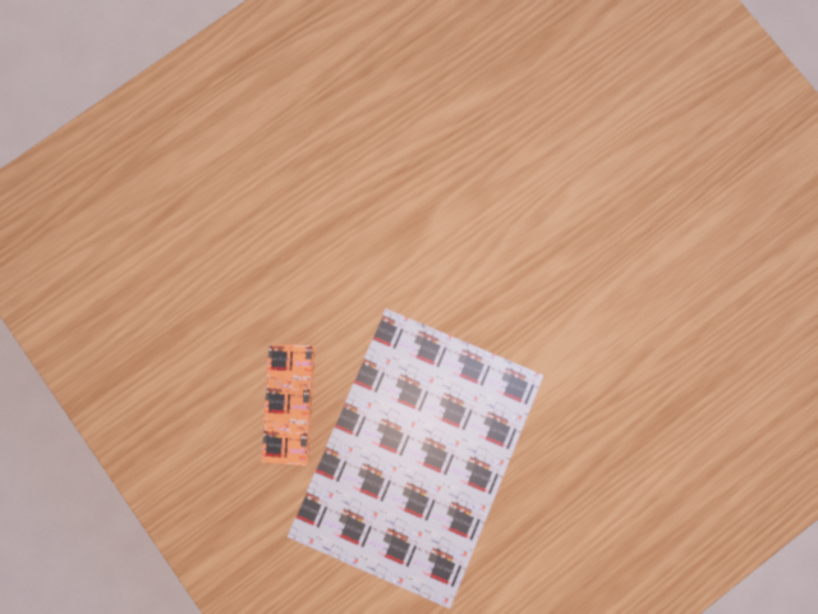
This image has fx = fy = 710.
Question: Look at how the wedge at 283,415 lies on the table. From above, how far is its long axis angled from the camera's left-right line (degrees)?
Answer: 88°

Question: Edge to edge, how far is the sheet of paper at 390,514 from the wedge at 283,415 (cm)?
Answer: 1 centimeter

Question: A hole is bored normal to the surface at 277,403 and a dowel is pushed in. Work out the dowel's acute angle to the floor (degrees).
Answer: 70°

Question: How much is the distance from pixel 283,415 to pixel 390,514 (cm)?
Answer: 18 centimeters

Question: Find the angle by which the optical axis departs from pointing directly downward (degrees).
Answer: 7°

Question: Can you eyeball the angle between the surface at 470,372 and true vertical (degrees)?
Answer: 90°

